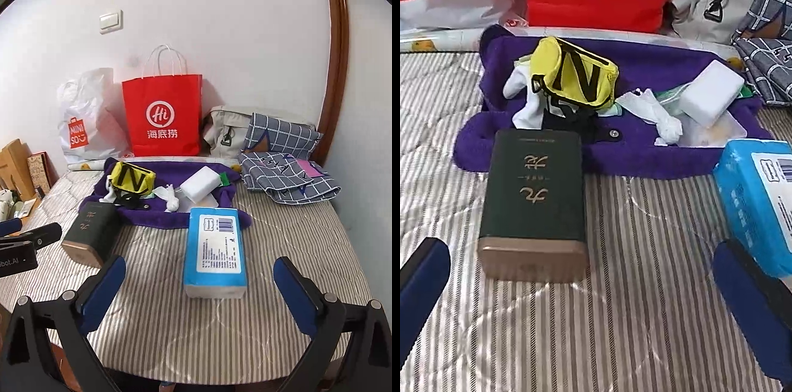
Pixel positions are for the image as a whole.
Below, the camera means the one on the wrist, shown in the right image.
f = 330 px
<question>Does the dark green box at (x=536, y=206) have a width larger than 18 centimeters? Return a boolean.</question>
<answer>false</answer>
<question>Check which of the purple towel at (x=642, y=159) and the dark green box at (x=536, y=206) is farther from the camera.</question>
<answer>the purple towel</answer>
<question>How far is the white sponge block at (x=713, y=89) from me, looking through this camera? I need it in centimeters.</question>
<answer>37.7 centimeters</answer>
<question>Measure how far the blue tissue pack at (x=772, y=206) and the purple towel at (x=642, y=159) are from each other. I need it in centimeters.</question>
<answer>13.8 centimeters</answer>
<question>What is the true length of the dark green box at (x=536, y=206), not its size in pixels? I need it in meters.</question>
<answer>0.132 meters</answer>
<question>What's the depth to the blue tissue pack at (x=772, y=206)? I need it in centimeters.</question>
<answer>27.0 centimeters</answer>
